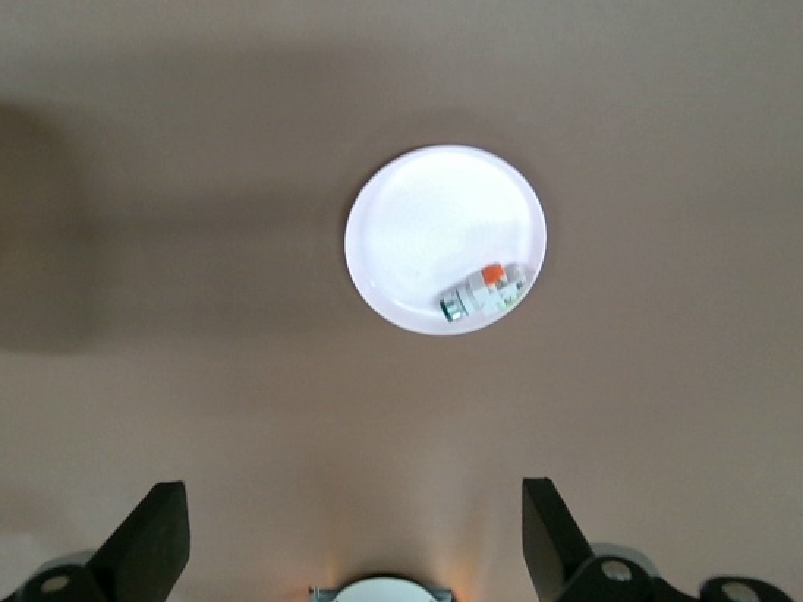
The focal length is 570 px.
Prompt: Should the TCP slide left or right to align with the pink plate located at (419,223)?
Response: right

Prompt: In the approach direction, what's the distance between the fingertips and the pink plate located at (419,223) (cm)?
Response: approx. 37.3 cm

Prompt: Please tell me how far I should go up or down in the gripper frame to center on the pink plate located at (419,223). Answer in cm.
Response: 7.3 cm up

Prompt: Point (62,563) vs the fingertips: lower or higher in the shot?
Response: lower

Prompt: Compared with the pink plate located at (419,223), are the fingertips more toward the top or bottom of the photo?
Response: bottom

